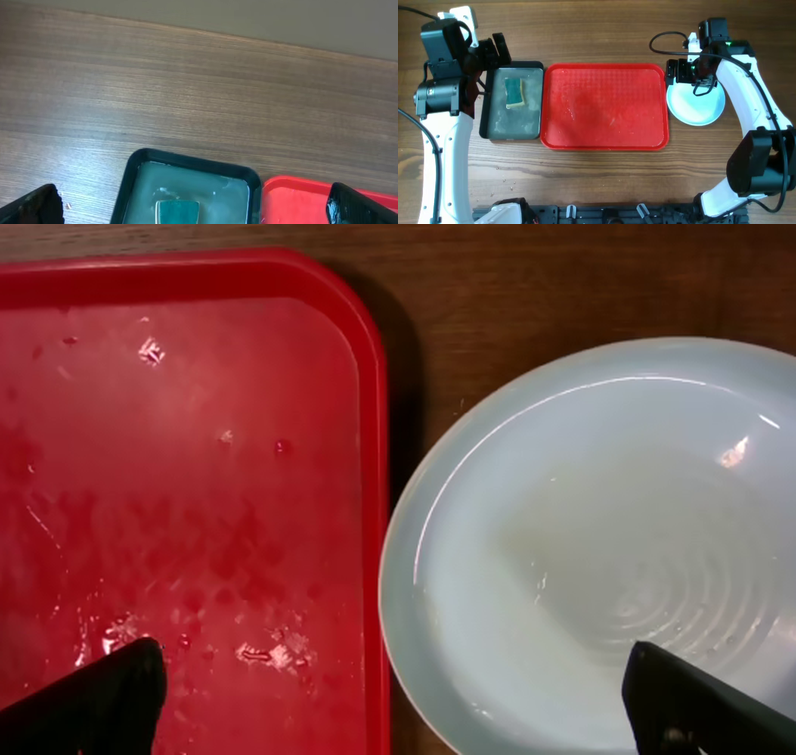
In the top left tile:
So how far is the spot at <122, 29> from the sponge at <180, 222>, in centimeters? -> ~38.2 centimeters.
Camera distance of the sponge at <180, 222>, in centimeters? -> ~34.7 centimeters.
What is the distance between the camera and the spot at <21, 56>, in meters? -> ~0.490 meters.
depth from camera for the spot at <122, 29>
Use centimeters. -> ~52.9 centimeters.
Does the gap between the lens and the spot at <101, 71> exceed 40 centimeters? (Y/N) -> Y.
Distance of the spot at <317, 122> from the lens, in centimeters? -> ~45.7 centimeters.
